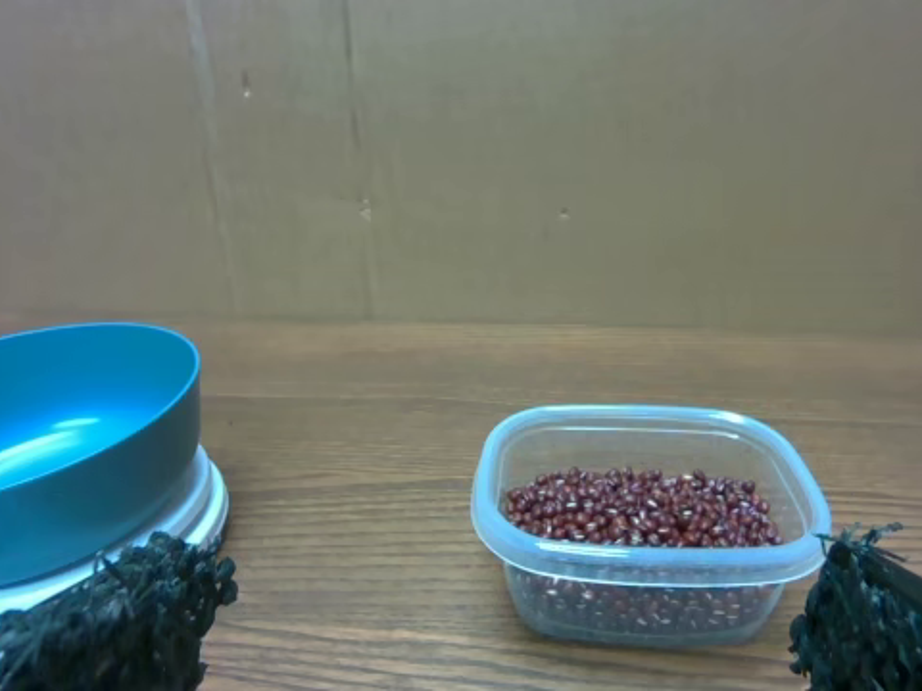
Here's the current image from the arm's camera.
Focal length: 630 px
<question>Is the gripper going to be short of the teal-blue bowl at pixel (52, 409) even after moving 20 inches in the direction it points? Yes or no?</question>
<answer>No.</answer>
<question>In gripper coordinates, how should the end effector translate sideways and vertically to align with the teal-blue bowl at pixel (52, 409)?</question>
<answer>Left 11.1 inches / down 4.7 inches.</answer>
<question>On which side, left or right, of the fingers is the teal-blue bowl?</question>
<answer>Left.</answer>
